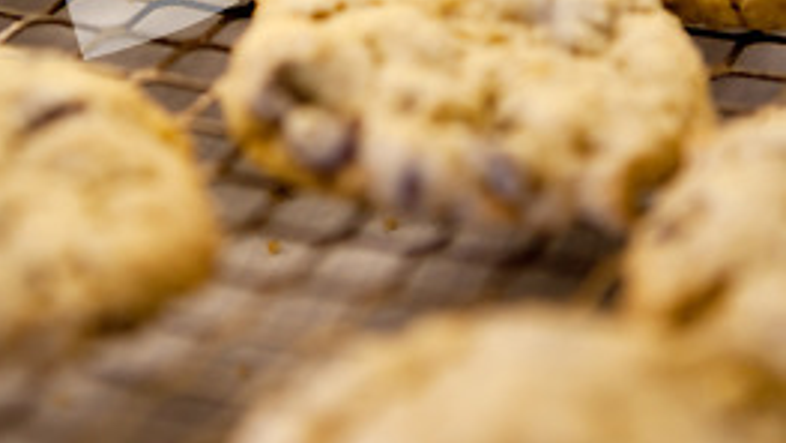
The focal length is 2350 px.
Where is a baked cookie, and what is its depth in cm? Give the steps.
Pixel: (470, 79)
Edge pixels: (231, 61), (703, 97)
Span in pixels = sqrt((703 - 231)**2 + (97 - 61)**2) = 473 px
Physical span ~ 6.5 cm
Distance = focal length * physical span / span in pixels = 2350 * 6.5 / 473 = 32.3 cm
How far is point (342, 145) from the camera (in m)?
0.32
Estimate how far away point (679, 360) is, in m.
0.29
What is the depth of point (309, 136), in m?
0.32
